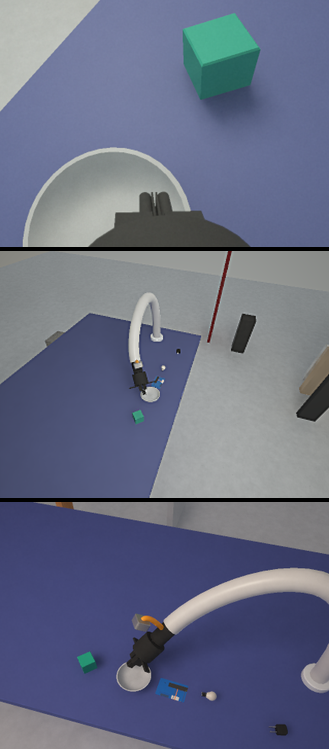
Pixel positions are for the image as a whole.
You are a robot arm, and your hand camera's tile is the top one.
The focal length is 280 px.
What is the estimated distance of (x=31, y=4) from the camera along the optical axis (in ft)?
5.078

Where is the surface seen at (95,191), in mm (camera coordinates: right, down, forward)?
(-48, 47, 189)

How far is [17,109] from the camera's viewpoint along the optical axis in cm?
23.8

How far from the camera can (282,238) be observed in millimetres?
173

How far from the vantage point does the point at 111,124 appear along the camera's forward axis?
0.222 m

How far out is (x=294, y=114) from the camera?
0.703 ft

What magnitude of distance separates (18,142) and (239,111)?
7.12 inches

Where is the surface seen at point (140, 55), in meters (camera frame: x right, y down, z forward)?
(-0.023, -0.064, 0.259)

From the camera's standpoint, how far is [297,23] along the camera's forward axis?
26.1 cm

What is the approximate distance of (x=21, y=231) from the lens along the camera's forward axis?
0.183m

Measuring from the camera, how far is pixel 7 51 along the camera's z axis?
1359 mm
